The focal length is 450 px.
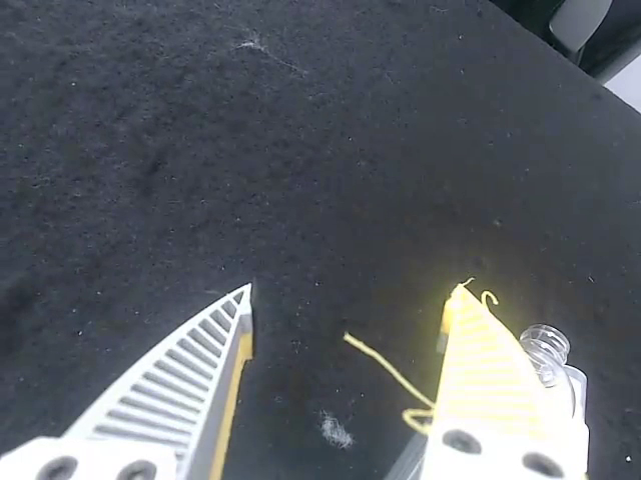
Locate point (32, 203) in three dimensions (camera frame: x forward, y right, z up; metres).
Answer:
(0.173, -0.105, 0.012)

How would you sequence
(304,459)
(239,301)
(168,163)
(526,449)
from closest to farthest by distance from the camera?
(526,449), (239,301), (304,459), (168,163)

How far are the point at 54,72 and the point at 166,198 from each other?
79 mm

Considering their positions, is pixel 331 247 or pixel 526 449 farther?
pixel 331 247

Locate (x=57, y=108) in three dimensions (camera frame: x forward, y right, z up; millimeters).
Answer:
(196, -108, 54)

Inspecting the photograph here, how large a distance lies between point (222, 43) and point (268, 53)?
1.01 inches

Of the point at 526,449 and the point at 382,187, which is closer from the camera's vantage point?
the point at 526,449

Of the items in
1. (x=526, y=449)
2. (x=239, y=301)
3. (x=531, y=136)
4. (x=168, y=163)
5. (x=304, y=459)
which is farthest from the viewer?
(x=531, y=136)

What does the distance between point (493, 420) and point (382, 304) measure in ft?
0.39

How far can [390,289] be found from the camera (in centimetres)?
20.8

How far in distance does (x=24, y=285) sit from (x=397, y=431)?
0.15 metres

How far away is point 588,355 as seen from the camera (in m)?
0.23

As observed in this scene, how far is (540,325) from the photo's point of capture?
225 millimetres

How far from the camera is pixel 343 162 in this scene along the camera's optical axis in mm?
235

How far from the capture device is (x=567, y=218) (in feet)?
0.89

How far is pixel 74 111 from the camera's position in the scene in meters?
0.20

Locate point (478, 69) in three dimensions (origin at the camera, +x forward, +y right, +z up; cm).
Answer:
(31.5, 11.6, 11.4)

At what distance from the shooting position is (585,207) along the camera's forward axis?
0.924ft

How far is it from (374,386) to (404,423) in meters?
0.02

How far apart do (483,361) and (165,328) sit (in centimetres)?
11.3

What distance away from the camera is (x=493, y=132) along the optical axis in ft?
0.94

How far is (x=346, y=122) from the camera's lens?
250 millimetres

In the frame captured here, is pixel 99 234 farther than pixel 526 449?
Yes
